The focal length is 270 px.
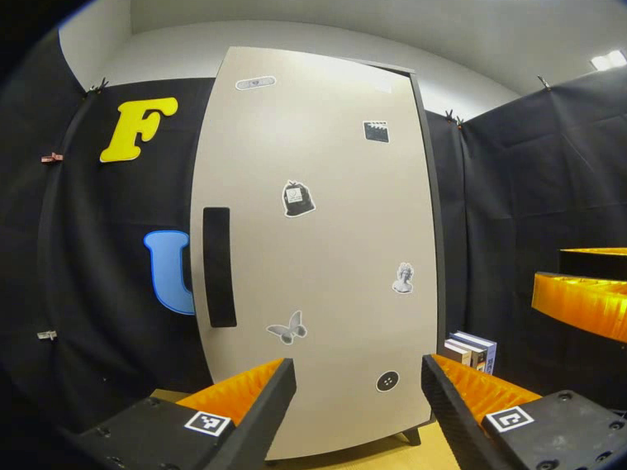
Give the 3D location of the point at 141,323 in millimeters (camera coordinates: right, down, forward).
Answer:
(-603, 333, 721)

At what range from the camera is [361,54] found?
1.229 m

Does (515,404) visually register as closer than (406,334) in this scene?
Yes

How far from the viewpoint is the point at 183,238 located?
78.8 cm

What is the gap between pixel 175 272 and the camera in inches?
30.34

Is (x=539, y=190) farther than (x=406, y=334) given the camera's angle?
Yes

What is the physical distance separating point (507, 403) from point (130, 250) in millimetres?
968

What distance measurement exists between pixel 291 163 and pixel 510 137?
127.4 centimetres

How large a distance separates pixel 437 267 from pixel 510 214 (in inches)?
37.58

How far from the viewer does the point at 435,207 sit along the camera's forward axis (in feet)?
1.350

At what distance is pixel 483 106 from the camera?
1406 millimetres

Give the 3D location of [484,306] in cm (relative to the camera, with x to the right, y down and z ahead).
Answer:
(86.0, 42.6, 109.9)

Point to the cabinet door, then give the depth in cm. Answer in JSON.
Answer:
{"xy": [322, 265], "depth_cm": 32.0}

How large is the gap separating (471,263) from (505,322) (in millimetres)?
413

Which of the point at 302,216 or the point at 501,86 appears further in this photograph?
the point at 501,86

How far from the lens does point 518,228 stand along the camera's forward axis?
37.63 inches

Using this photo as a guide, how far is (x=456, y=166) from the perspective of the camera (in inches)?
49.12

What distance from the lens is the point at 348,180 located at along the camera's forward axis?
347 millimetres
